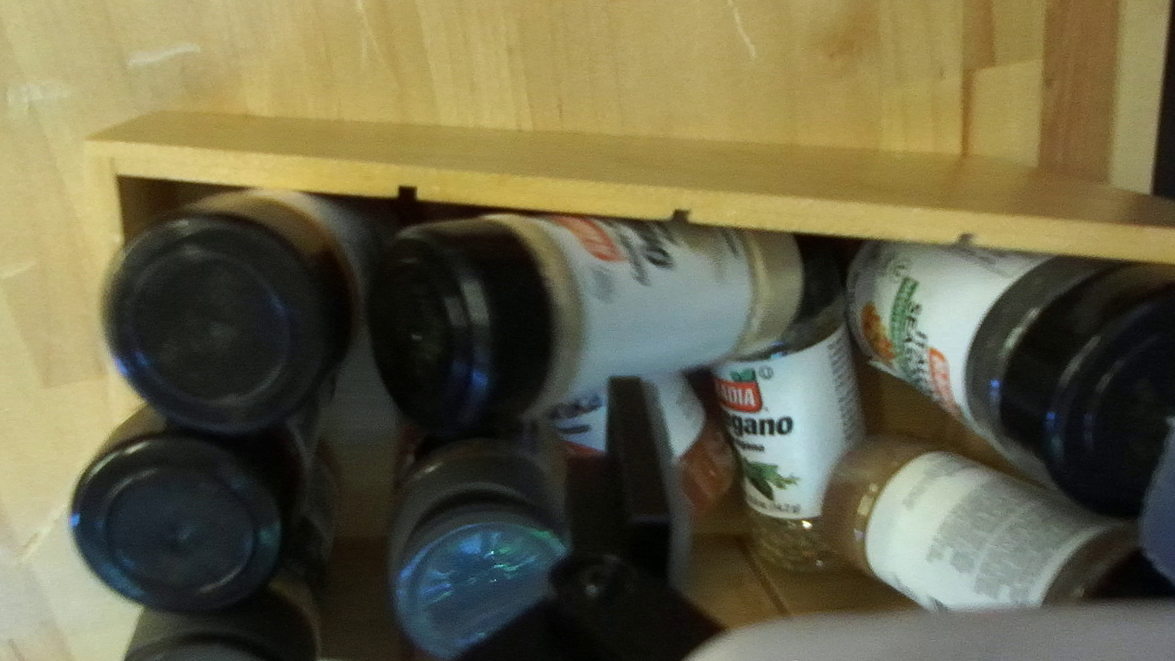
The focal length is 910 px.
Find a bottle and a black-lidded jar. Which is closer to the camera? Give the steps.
Bottle: at (1056, 347), depth ~ 19.5 cm
Black-lidded jar: at (232, 301), depth ~ 17.1 cm
Compare the depths: 17.1 < 19.5
Closer to the camera: black-lidded jar
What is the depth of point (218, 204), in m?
0.17
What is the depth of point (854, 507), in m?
0.27
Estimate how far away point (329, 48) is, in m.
0.27
